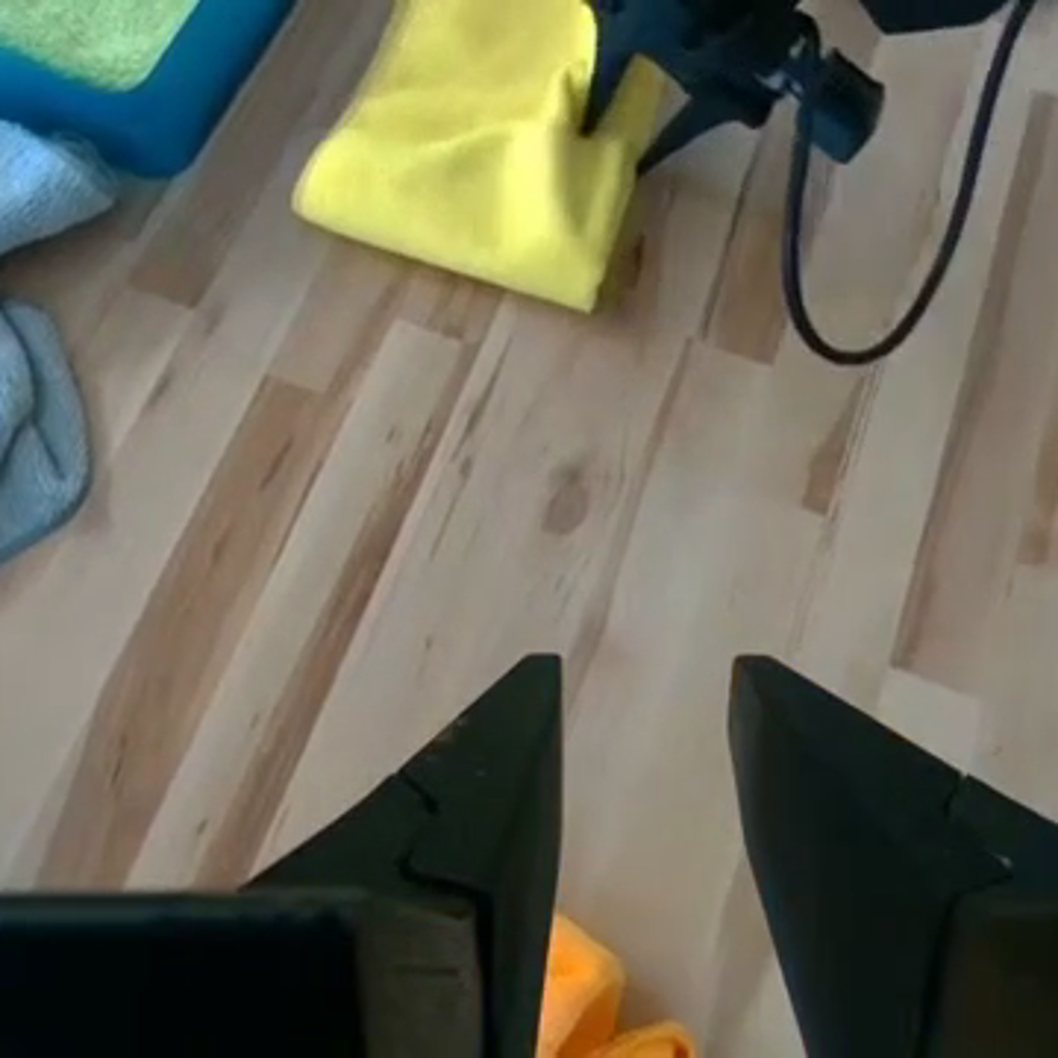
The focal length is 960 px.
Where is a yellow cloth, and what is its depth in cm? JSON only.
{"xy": [459, 177], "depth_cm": 44.3}
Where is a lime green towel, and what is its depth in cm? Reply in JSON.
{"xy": [113, 57], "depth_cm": 46.4}
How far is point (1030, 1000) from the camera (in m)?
0.051
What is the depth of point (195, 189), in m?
0.462
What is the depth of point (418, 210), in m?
0.441
